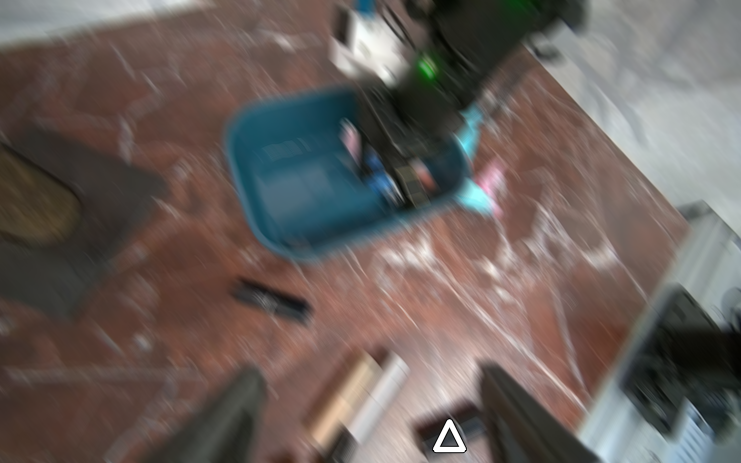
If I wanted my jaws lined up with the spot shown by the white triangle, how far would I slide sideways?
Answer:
Right: 77 mm.
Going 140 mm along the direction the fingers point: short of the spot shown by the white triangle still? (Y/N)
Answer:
N.
